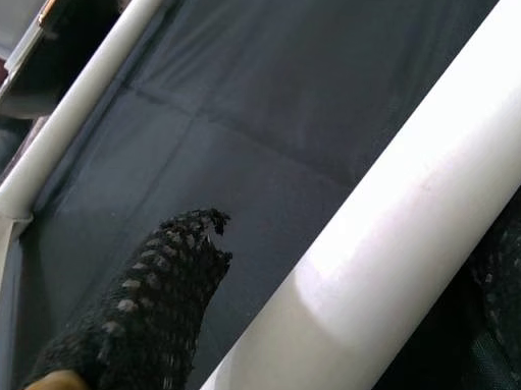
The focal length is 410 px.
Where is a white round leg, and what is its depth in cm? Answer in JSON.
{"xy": [418, 213], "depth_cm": 8.3}
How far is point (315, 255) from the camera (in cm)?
9.4
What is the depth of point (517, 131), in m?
0.08
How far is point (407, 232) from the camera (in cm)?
8.3
